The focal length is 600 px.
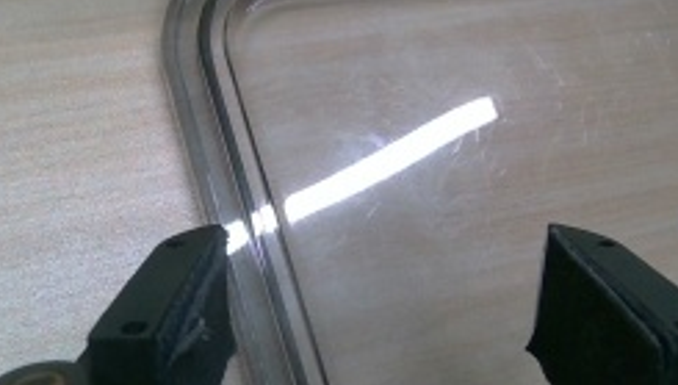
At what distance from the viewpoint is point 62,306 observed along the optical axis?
98mm

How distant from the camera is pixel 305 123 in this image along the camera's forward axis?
125 millimetres

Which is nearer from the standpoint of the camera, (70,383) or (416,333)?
(70,383)

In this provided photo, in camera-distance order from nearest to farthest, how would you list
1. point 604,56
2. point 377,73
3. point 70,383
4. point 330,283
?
point 70,383 → point 330,283 → point 377,73 → point 604,56

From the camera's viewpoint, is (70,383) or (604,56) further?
(604,56)

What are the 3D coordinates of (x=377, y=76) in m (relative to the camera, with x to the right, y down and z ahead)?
(0.008, -0.025, 0.135)

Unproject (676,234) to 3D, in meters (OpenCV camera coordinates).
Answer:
(0.082, 0.010, 0.147)

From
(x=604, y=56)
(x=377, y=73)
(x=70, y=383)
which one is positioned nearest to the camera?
(x=70, y=383)

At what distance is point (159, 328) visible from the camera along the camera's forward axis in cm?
6.4

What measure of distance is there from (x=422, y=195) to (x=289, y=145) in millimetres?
30

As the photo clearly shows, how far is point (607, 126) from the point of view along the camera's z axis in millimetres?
152

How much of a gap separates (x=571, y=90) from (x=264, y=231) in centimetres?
8.8

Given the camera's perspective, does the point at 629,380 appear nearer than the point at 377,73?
Yes

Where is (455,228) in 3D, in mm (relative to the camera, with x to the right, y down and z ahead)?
(24, 8, 127)

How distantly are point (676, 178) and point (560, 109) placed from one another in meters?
0.036

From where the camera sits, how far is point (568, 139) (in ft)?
0.480

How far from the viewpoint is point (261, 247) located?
11.2 cm

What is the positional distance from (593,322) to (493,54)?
0.289 feet

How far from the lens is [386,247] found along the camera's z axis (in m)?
0.121

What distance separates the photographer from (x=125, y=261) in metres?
0.104

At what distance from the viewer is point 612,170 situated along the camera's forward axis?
5.79 inches

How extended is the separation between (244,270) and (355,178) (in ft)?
0.100

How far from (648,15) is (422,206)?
0.319 ft
